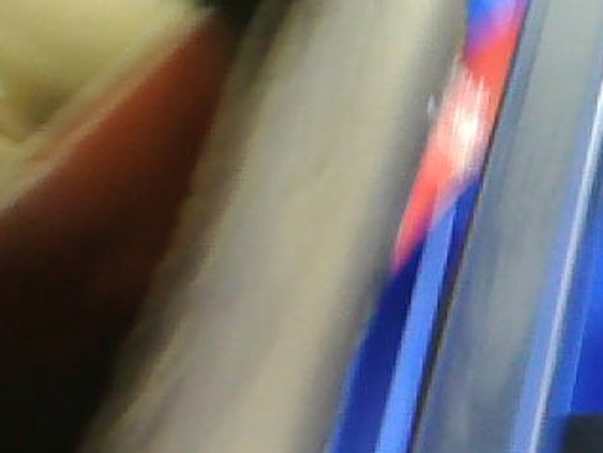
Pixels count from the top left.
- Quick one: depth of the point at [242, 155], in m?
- 0.143 meters or so.
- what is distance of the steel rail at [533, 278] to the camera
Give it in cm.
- I'd say 33.9 centimeters.
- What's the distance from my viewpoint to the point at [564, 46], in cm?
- It's 39.3 centimeters away.
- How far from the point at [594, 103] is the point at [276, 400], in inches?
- ~10.0 inches
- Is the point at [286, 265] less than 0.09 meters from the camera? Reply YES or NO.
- NO
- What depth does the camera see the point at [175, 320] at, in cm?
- The camera is 13.6 centimeters from the point at [175, 320].
